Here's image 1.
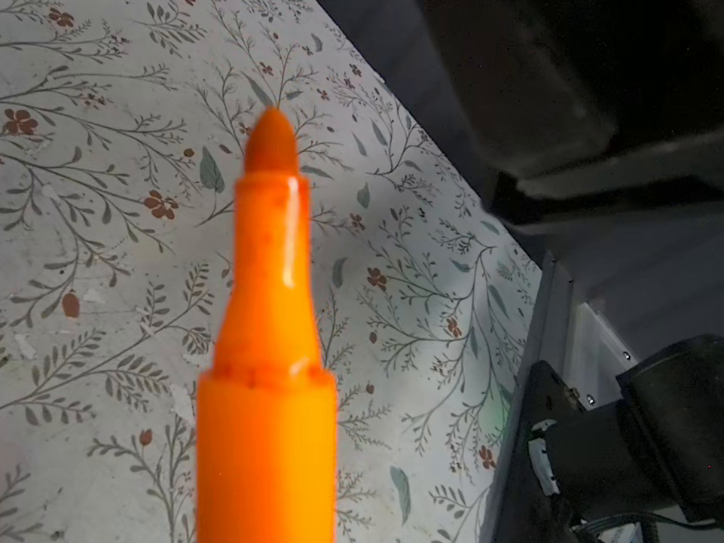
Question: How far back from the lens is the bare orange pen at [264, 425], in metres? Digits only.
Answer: 0.048

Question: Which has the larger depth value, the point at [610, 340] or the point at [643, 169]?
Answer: point at [610, 340]

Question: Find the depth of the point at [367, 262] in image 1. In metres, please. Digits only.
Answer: 0.365

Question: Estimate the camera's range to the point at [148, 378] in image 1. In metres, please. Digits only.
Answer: 0.201

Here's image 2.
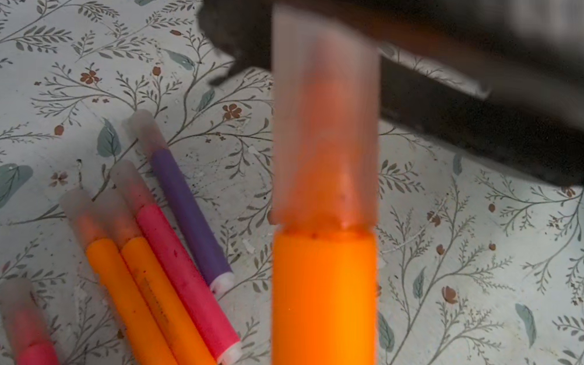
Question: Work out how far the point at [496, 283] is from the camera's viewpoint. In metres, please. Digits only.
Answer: 0.279

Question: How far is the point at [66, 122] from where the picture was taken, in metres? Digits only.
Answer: 0.277

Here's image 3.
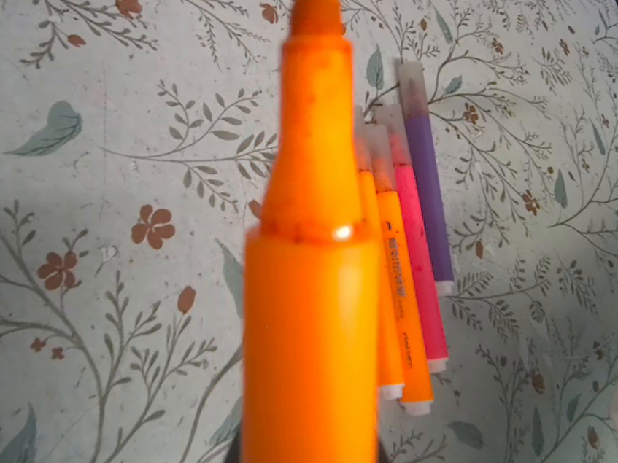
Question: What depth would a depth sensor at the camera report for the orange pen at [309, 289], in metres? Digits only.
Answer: 0.051

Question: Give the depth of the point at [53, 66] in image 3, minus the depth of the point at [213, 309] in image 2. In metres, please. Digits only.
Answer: -0.037

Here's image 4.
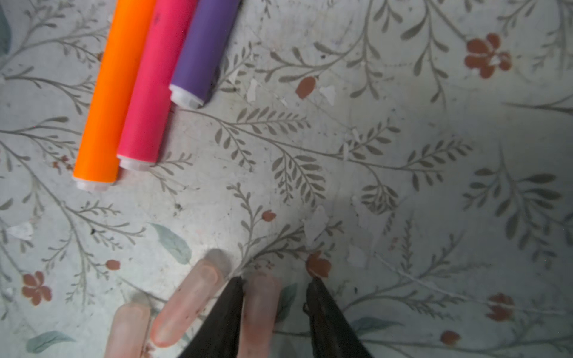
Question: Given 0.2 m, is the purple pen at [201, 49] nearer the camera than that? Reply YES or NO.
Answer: YES

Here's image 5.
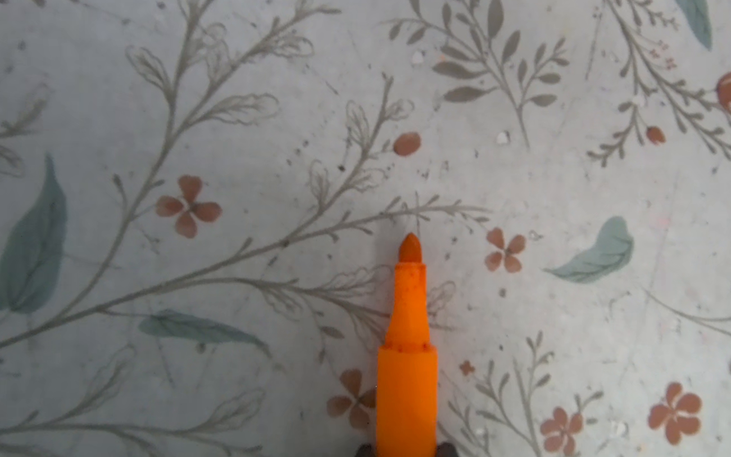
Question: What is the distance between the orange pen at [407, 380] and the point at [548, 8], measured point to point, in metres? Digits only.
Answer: 0.105

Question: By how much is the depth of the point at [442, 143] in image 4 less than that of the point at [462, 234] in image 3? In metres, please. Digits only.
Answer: 0.215

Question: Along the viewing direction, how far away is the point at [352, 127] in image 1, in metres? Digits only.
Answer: 0.455

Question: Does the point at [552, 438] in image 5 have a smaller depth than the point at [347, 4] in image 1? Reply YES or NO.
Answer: YES

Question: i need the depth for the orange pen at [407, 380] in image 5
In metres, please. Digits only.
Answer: 0.084

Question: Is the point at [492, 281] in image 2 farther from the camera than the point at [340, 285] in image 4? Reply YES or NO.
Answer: YES

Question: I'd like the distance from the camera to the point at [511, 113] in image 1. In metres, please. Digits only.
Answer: 0.082

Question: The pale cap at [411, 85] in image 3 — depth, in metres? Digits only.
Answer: 0.294

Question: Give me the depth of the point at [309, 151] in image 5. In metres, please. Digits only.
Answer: 0.102

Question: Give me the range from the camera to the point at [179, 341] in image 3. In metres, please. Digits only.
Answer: 0.190

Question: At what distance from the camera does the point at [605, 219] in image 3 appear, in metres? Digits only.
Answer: 0.420

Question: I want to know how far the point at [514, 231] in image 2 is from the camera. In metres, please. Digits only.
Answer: 0.310

